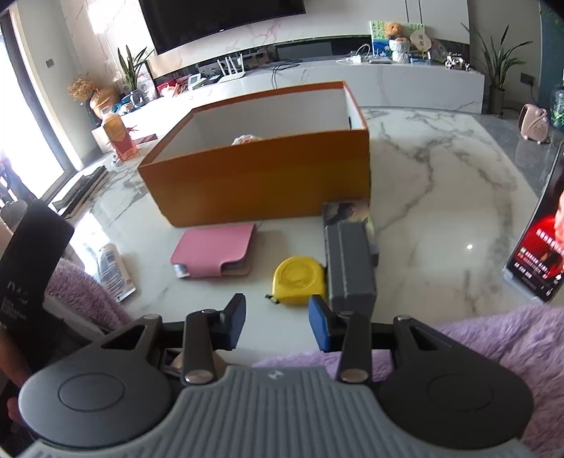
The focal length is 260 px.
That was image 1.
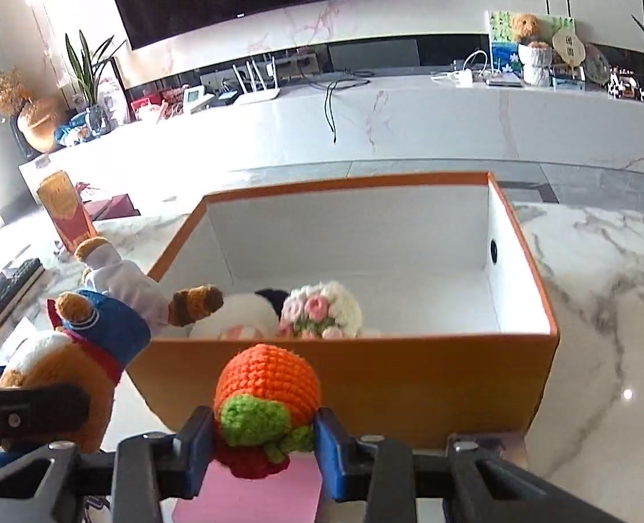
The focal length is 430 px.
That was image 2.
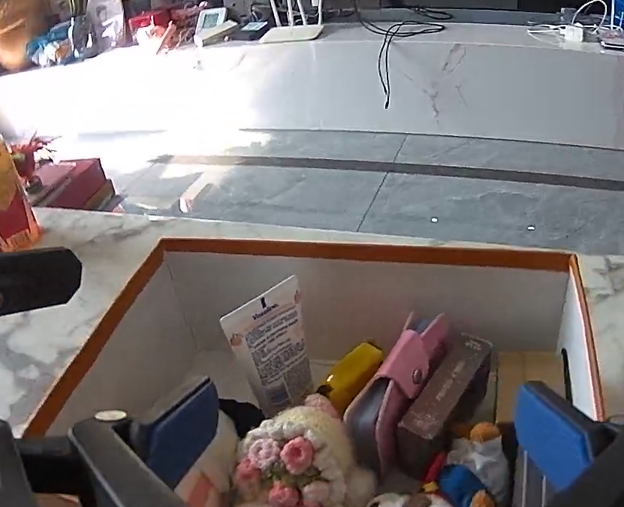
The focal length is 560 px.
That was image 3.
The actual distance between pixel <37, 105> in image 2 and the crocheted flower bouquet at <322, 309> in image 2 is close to 252.8 cm.
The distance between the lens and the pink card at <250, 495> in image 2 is 26.4 cm.
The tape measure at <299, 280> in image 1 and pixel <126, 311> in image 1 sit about 23.4 cm from each other.
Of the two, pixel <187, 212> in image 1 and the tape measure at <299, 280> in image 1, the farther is pixel <187, 212> in image 1.
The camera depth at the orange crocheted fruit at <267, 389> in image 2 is 11.2 cm.
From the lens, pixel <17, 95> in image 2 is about 197.3 cm away.
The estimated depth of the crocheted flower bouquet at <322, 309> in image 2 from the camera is 33.0 cm.
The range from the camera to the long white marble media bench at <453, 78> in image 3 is 162.4 cm.
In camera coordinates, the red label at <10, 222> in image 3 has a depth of 66.4 cm.
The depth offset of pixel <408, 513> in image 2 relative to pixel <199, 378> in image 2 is -22.4 cm.
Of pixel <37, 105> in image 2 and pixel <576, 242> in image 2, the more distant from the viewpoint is pixel <37, 105> in image 2.
